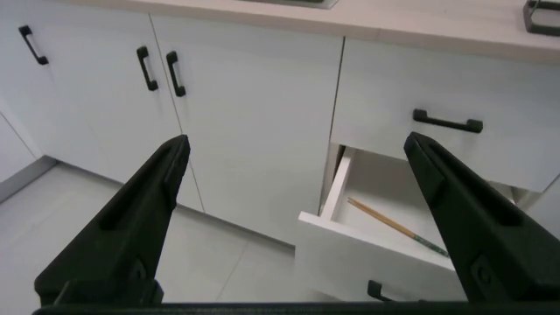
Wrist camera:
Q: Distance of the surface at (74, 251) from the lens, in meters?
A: 0.071
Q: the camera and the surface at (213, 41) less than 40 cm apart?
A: Nope
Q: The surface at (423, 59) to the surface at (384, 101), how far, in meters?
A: 0.088
